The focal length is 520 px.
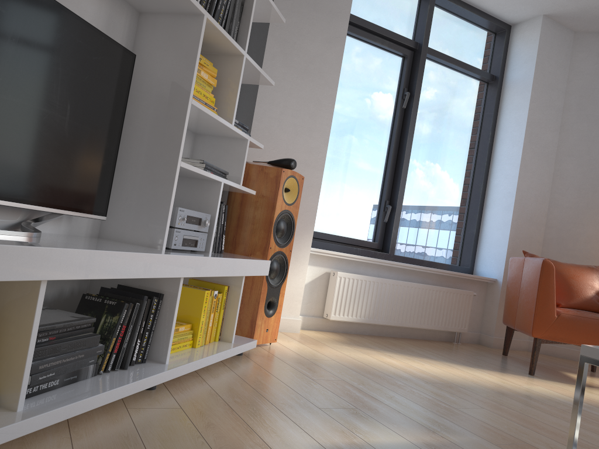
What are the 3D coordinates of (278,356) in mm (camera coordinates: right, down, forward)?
(-114, 705, 2771)

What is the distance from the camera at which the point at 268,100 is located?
344 centimetres

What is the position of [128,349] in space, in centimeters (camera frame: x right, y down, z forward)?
(-59, 43, 180)

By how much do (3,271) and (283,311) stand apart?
2.54 meters

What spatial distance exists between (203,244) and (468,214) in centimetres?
333

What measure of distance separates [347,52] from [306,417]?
3202 mm

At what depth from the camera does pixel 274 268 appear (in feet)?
9.59

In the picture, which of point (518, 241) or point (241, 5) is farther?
point (518, 241)

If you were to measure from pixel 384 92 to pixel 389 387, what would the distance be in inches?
108

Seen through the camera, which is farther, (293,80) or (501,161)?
(501,161)

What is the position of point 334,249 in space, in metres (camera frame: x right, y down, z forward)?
(0.28, 0.20, 4.13)

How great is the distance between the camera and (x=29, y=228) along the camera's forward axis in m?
1.59

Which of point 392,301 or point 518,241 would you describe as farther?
point 518,241

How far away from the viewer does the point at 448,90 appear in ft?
15.7

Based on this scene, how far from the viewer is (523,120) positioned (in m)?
4.63

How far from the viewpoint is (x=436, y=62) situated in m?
4.69

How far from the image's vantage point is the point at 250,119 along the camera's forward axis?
335cm

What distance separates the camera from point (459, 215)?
4.90 meters

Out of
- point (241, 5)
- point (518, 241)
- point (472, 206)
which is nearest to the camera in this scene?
point (241, 5)

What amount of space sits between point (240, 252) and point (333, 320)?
120cm

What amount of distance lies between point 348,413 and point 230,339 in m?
0.77

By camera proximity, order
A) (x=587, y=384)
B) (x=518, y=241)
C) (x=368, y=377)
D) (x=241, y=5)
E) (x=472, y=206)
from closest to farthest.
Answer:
(x=241, y=5) < (x=368, y=377) < (x=587, y=384) < (x=518, y=241) < (x=472, y=206)

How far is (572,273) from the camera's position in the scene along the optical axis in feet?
12.6
